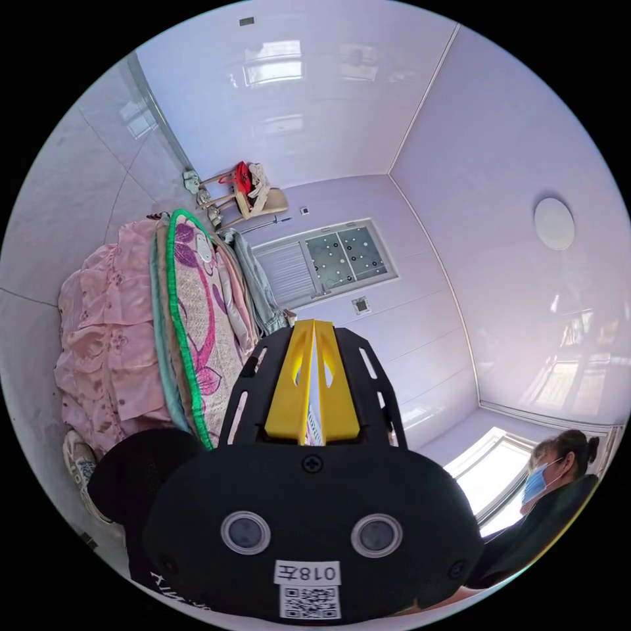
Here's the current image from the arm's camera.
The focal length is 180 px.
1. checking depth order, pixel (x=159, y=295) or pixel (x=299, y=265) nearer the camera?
pixel (x=159, y=295)
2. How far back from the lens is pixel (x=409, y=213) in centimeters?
about 225 centimetres
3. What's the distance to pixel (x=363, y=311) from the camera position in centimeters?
about 202 centimetres
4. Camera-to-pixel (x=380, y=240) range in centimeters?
about 216 centimetres
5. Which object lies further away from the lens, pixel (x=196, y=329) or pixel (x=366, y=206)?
pixel (x=366, y=206)
